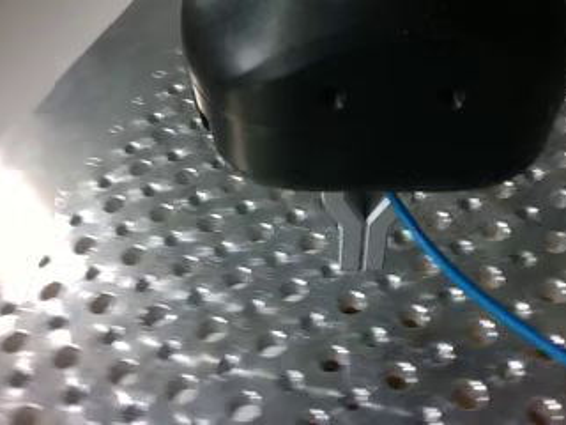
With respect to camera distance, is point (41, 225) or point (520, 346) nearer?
point (520, 346)

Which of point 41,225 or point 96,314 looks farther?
point 41,225

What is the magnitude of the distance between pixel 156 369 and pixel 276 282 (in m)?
0.05

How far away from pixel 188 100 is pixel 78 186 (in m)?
0.06

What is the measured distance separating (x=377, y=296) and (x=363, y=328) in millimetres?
12

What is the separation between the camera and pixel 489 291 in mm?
166

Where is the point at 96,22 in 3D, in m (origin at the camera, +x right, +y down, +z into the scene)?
(-0.101, -0.104, 0.306)

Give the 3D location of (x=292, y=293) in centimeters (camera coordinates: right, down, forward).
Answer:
(0.3, 2.6, 17.6)

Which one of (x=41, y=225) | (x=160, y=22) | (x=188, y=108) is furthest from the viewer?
(x=160, y=22)

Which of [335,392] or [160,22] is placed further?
[160,22]

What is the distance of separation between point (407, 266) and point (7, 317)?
13.4 centimetres

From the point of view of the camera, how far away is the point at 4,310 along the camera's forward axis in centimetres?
18.7

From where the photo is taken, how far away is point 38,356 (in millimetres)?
173

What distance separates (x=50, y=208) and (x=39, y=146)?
4.0 centimetres

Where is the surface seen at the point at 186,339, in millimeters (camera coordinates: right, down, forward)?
(-30, 40, 170)

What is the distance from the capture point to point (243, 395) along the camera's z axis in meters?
0.15

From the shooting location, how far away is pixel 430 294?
0.553 feet

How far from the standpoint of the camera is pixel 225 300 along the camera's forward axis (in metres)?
0.18

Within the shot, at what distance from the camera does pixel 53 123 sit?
0.823 feet

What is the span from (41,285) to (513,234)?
163 millimetres

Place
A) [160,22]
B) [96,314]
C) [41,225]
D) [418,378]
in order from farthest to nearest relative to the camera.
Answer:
[160,22] > [41,225] > [96,314] > [418,378]

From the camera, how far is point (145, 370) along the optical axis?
16.5 centimetres

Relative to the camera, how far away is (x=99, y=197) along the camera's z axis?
0.711 ft
